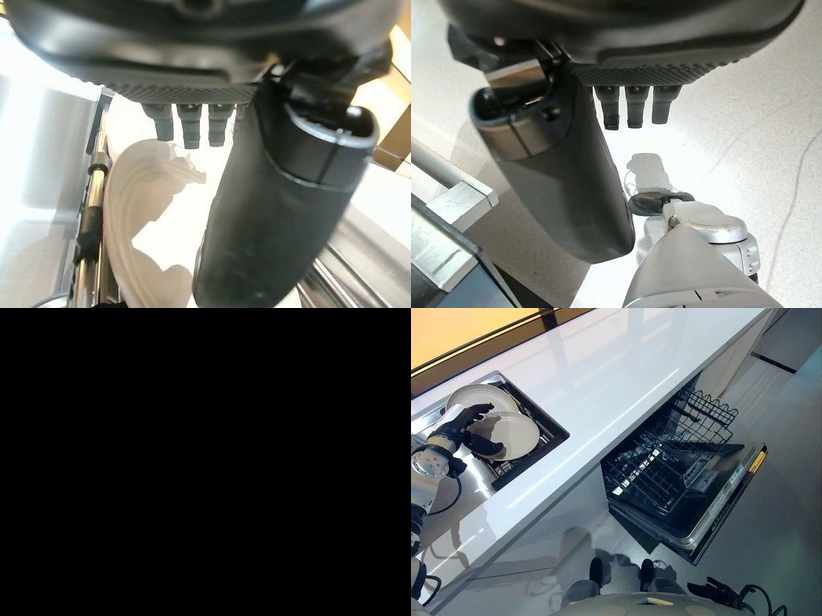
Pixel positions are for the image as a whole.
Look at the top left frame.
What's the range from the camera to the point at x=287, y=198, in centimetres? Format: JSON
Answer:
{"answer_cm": 4.9}
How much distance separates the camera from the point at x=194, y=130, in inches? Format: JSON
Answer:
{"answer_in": 5.6}
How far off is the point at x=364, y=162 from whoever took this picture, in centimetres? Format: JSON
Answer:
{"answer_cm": 4.5}
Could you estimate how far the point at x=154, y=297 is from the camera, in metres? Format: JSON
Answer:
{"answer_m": 0.104}
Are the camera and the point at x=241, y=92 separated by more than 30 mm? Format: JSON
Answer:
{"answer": true}
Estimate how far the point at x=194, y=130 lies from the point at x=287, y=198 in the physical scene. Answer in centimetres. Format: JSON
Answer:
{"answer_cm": 10.1}
